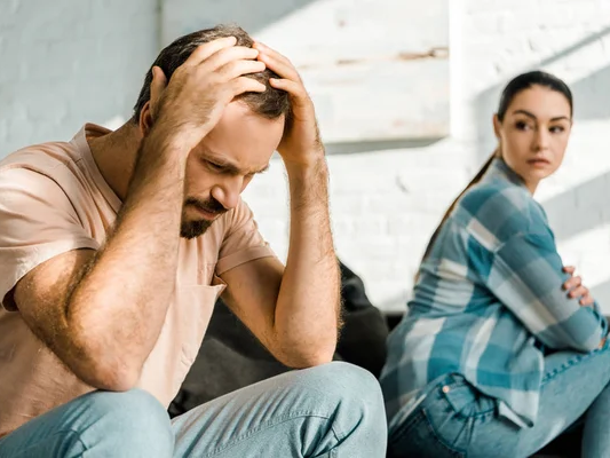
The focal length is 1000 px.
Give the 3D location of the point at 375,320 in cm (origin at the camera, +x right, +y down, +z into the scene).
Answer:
(20, 26, 283)

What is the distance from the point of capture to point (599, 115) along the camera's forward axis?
131 inches

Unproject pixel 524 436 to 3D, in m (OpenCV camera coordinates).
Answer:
(0.50, 0.48, 2.30)

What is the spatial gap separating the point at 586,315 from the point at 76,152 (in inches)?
52.4

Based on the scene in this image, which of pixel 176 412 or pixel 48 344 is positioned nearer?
pixel 48 344

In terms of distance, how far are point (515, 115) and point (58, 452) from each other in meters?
1.96

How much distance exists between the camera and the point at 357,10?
136 inches

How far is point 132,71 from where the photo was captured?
3763mm

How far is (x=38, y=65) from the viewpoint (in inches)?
152

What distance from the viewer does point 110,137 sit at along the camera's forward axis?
162 centimetres

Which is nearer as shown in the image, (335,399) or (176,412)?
(335,399)

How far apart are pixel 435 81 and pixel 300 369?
6.29 ft

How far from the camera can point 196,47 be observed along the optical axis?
1558 millimetres

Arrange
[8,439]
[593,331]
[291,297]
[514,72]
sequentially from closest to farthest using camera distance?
1. [8,439]
2. [291,297]
3. [593,331]
4. [514,72]

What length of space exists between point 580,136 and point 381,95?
0.68 metres

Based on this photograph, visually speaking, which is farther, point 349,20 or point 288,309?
point 349,20

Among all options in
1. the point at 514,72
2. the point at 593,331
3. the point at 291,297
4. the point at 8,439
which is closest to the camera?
the point at 8,439

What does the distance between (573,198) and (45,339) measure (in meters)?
2.40

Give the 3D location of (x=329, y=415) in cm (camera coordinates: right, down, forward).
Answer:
(3, 27, 145)

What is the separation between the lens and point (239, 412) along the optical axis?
4.96 ft

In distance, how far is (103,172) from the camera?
160cm

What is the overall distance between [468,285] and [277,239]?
125cm

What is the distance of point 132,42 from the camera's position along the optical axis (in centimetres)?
376
